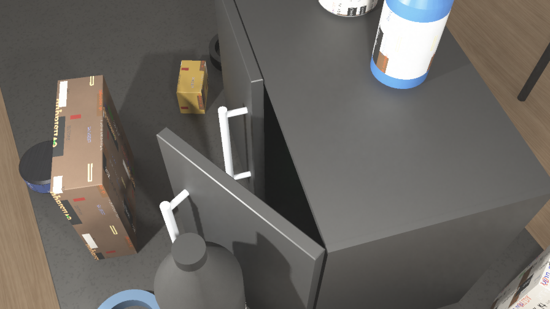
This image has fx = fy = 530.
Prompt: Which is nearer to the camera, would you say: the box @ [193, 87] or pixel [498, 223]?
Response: pixel [498, 223]

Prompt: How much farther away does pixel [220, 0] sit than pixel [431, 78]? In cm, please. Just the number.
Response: 9.0

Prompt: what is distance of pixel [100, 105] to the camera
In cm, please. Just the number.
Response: 68.9

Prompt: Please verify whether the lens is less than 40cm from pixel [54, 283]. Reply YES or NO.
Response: NO

